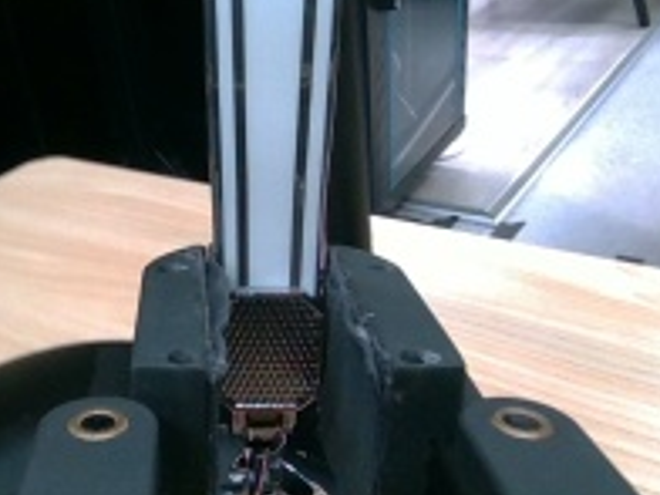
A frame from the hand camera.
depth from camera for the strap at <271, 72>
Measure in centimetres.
The strap at <271, 72> sits about 8.5 centimetres away.
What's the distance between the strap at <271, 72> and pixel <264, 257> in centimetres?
It's about 2.3 centimetres.
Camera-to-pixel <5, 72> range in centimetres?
106.2 centimetres or so.
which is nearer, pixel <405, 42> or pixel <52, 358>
pixel <52, 358>
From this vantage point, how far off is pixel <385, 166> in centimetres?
Pixel <385, 166> sits about 172.7 centimetres away.
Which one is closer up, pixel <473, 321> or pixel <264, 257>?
Pixel <264, 257> is the nearer one.
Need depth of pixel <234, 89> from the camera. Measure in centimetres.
Looks like 8.6 centimetres.
